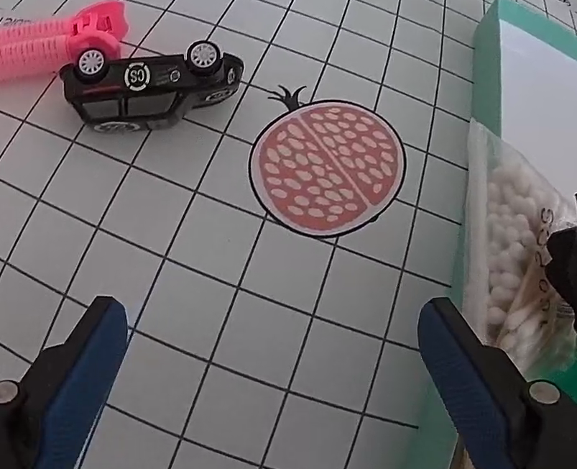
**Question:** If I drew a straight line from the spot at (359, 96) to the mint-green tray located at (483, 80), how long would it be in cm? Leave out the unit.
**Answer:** 6.7

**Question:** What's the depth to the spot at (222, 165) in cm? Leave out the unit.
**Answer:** 17.6

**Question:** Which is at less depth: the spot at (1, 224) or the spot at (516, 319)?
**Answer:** spot at (516, 319)

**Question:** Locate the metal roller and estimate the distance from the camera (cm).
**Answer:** not in the image

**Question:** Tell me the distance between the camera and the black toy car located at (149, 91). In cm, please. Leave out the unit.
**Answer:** 15.2

